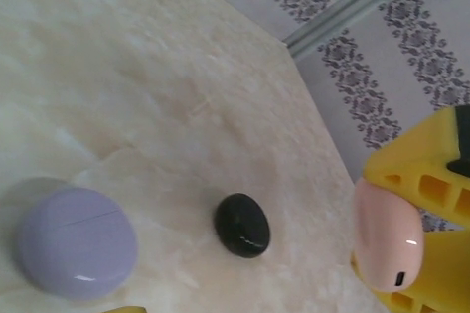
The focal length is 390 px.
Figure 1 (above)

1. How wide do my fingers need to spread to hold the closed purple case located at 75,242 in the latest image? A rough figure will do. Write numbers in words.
Forty-six millimetres.
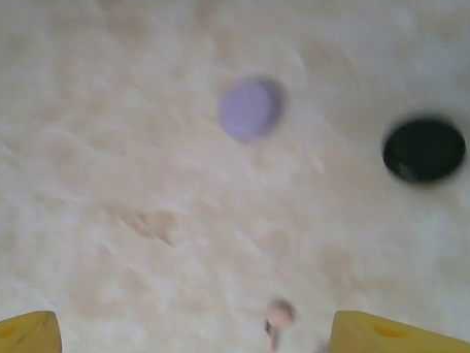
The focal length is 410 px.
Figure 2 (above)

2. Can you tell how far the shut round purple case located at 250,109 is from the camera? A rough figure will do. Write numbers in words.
Three hundred twenty-five millimetres.
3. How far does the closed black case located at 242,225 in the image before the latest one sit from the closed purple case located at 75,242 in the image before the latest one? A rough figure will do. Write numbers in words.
One hundred twenty-eight millimetres.
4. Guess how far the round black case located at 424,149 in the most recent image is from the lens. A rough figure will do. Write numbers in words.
Two hundred sixty-three millimetres.
